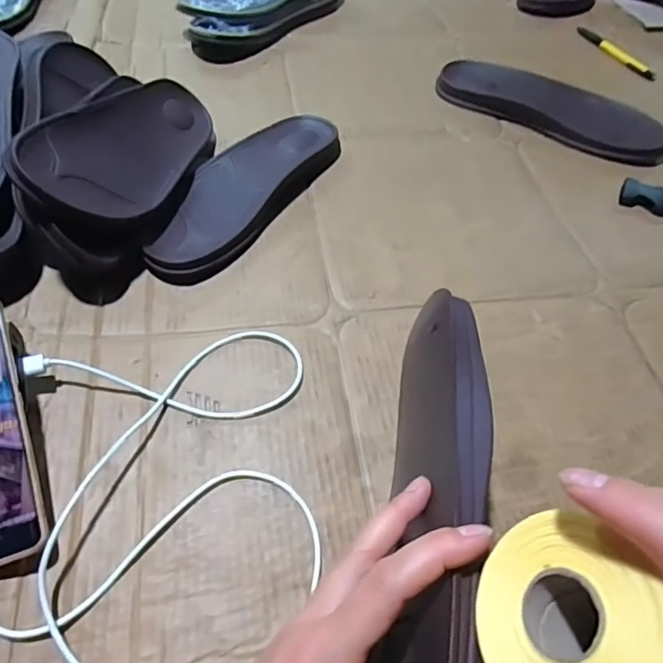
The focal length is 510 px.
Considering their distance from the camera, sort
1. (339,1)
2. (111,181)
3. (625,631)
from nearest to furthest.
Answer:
1. (625,631)
2. (111,181)
3. (339,1)

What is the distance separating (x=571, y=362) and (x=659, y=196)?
0.776ft

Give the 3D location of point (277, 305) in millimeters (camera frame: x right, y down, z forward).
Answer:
(-44, -21, 414)

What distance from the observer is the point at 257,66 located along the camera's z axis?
655 millimetres

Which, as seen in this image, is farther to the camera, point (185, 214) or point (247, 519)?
point (185, 214)

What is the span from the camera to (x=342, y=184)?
20.41 inches

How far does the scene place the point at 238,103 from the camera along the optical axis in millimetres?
609

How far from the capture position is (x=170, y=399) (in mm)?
356

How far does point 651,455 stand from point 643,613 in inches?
9.87

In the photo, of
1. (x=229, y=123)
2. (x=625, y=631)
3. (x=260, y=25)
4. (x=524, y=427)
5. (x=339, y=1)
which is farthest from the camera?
(x=339, y=1)

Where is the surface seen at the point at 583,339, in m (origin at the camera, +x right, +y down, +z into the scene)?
(0.199, 0.006, 0.416)

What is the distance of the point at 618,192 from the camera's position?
535mm

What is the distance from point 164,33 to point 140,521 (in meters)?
0.659

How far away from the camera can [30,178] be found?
1.127ft

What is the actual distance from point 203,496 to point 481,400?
180 millimetres

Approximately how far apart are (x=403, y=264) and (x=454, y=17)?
537mm

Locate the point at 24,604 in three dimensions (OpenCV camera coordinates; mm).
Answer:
(-171, 152, 273)

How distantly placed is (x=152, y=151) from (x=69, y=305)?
0.532ft

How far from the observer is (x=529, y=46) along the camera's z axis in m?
0.745

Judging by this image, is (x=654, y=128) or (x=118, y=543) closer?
(x=118, y=543)

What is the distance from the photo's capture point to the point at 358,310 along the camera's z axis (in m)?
0.418

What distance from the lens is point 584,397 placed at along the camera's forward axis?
1.267ft

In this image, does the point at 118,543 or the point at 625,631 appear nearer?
the point at 625,631
